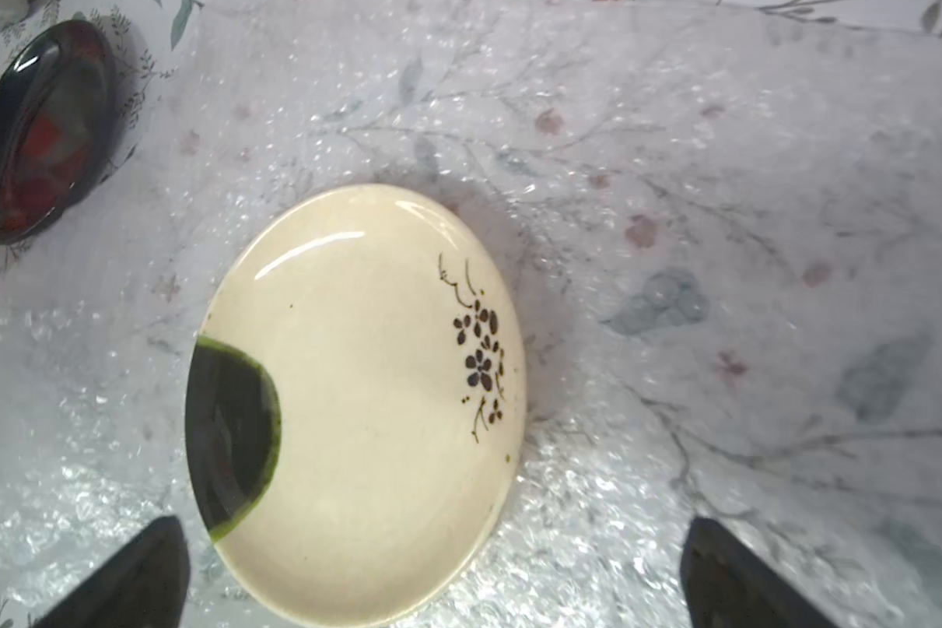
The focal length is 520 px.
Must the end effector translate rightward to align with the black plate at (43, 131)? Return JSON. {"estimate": false}
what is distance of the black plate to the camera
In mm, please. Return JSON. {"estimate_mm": 353}
